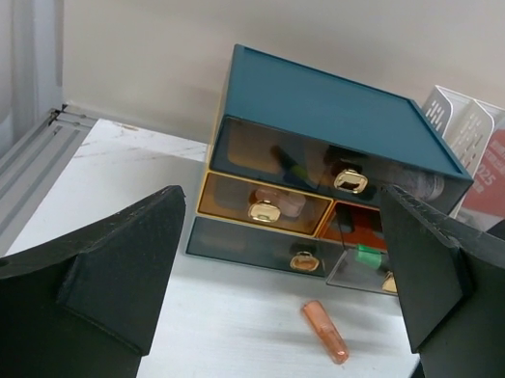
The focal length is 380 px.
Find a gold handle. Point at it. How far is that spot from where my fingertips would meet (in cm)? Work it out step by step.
Where the fingertips would meet: pixel (279, 193), depth ≈ 14.9 cm
Gold handle: pixel (348, 180), depth ≈ 45.9 cm
Forward = object depth - fingertip depth = 45.9 - 14.9 = 31.0 cm
Right of the fingertips ≈ 7.1 cm
Down from the fingertips ≈ 1.9 cm
Total distance = √(forward² + right² + down²) = √(31.0² + 7.1² + 1.9²) = 31.9 cm
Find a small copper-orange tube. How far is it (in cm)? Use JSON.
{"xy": [314, 310], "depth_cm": 50.4}
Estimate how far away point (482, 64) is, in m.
0.741
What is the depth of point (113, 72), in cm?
69.9
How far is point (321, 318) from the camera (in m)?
0.498
